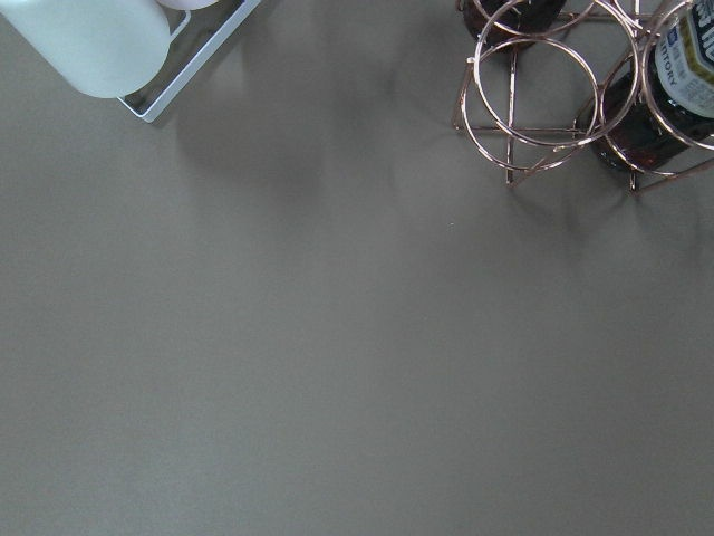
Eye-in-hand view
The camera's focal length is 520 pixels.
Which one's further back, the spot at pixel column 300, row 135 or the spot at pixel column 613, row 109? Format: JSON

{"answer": "spot at pixel column 300, row 135"}

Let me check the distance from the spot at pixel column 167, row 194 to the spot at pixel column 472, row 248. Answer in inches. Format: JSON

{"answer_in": 9.5}

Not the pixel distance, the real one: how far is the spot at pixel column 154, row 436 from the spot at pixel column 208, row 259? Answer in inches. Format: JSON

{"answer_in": 5.6}

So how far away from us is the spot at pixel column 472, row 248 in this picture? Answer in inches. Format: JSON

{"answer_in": 15.3}

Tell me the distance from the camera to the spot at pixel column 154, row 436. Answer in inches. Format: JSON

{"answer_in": 15.9}

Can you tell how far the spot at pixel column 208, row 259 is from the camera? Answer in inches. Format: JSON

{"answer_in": 15.9}

